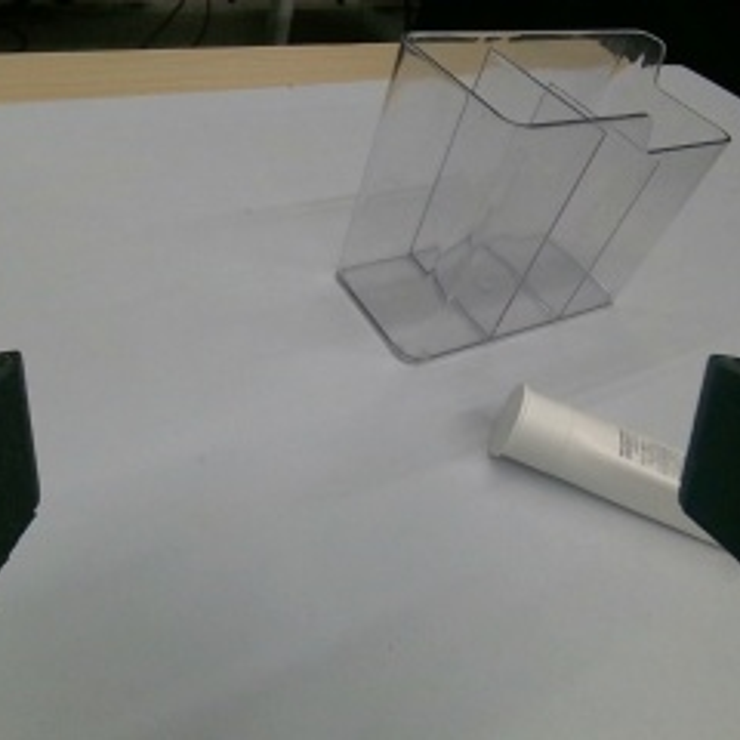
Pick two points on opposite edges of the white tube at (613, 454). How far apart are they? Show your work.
Actual size ≈ 2.4 cm
Edges: (598, 494), (624, 429)
Size in pixels = sqrt((624 - 598)^2 + (494 - 429)^2) = 70 px
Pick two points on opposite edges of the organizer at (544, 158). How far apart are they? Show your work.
Actual size ≈ 13.4 cm
Edges: (360, 198), (690, 191)
Size in pixels = sqrt((690 - 360)^2 + (198 - 191)^2) = 330 px
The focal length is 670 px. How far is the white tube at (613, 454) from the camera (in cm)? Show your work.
Distance from the camera = focal length * actual size / size in pixels = 670 * 2.4 / 70 = 23.0 cm
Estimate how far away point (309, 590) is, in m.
0.194
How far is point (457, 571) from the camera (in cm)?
20.7
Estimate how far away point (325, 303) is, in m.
0.281
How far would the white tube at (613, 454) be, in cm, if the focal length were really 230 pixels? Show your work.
Distance from the camera = focal length * actual size / size in pixels = 230 * 2.4 / 70 = 7.9 cm
